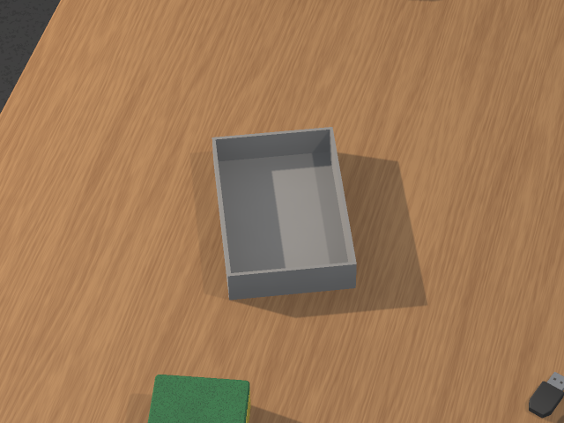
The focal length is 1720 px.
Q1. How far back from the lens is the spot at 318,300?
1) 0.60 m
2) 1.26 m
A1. 2

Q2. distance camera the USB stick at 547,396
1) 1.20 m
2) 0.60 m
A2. 1

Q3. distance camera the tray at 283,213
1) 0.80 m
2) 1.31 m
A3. 2

